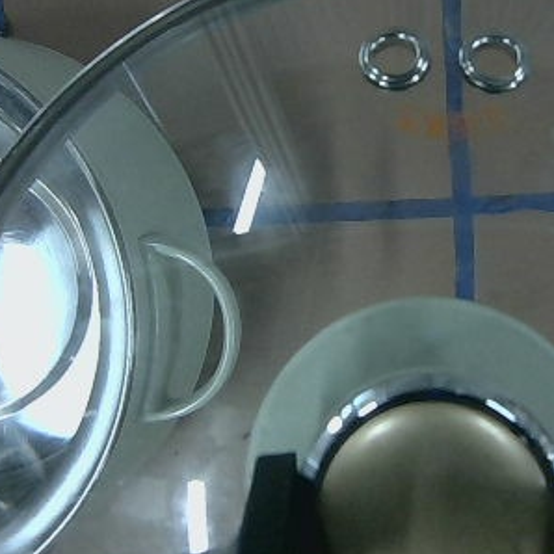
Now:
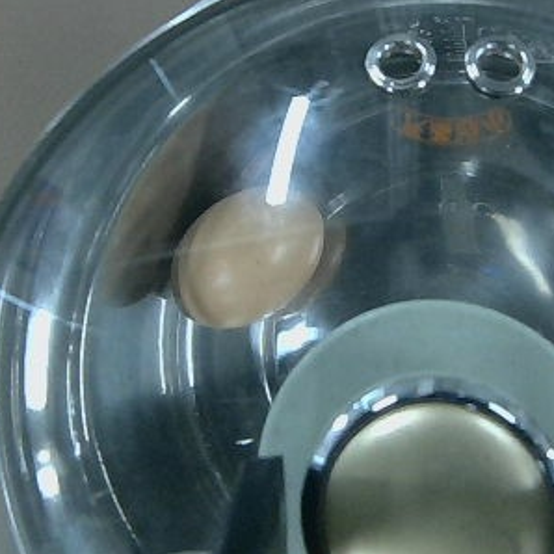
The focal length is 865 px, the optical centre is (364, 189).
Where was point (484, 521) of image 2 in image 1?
moved
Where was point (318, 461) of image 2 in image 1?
moved
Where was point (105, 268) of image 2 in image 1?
out of view
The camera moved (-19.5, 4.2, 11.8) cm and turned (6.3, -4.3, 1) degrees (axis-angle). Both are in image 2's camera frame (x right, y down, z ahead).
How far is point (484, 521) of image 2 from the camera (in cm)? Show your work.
Match in image 1: it moved, so can't triangulate
Depth ≈ 13.8 cm
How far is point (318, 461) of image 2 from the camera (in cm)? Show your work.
Match in image 1: it moved, so can't triangulate
Depth ≈ 14.5 cm
